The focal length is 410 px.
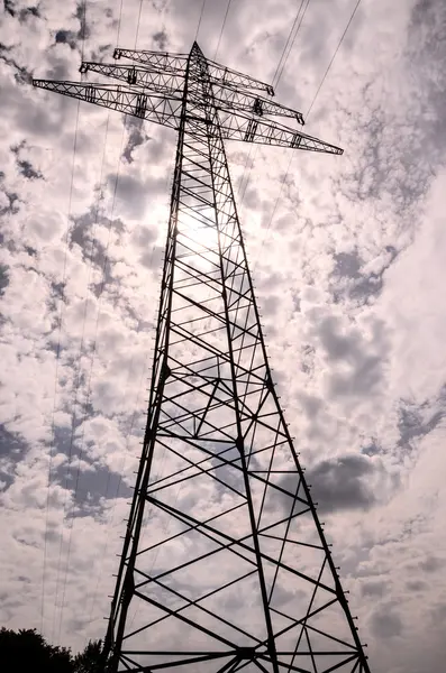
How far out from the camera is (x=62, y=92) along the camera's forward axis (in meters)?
15.6

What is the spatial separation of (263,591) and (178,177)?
432 inches

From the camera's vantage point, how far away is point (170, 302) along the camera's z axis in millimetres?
9859

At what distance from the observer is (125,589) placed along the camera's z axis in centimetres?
631

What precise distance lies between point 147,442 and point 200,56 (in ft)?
59.3

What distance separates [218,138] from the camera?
14656 millimetres

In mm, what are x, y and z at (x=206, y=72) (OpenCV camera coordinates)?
(-715, -11225, 17578)

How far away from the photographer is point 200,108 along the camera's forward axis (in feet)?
50.2

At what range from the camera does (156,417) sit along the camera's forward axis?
8.05m

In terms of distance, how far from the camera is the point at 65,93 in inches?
618

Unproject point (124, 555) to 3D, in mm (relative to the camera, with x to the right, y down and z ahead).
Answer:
(-1673, 3717, 7012)

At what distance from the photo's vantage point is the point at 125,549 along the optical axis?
7023mm

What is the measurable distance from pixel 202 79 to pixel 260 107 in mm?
2783

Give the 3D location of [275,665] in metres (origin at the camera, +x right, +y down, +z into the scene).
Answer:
(0.77, 4.79, 6.02)

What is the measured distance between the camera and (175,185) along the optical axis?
12.4m
